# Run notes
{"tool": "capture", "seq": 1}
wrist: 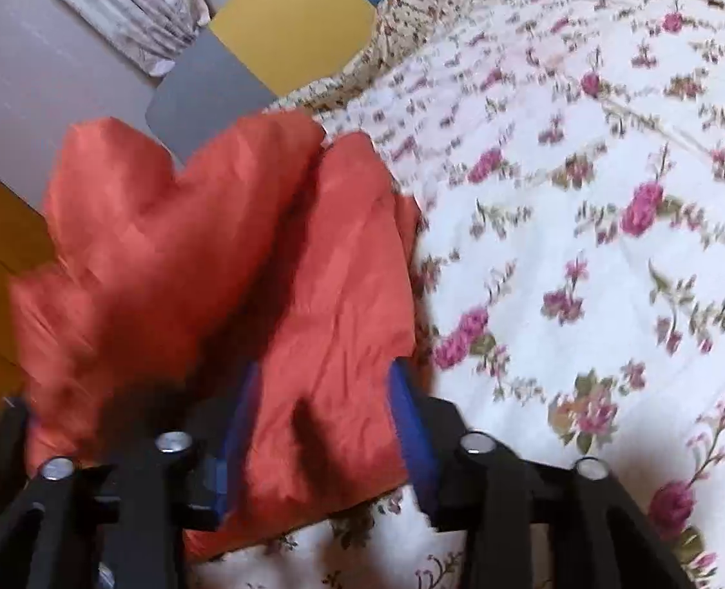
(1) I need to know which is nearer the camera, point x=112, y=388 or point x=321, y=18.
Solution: point x=112, y=388
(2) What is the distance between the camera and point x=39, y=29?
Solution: 91.3 cm
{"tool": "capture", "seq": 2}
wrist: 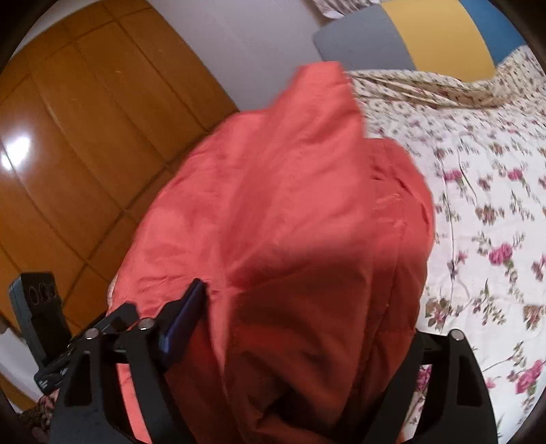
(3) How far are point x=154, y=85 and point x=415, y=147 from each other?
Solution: 156.9 cm
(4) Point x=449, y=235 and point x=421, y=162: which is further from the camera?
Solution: point x=421, y=162
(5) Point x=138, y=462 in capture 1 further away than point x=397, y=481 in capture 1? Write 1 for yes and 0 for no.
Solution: 0
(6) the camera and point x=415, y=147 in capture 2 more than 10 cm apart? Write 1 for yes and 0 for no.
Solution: 1
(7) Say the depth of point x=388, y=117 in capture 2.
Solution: 44.6 cm
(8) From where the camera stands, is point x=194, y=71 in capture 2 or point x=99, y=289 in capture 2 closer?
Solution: point x=99, y=289 in capture 2
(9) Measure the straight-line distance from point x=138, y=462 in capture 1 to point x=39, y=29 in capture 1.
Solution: 185.8 cm
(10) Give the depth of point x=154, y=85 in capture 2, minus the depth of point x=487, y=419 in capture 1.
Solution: 89.0 cm
